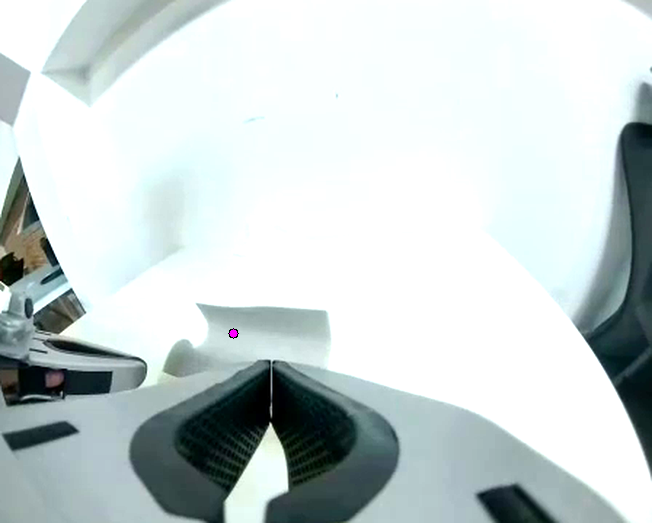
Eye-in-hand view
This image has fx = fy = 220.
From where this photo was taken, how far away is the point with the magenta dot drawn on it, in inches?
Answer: 9.7 inches
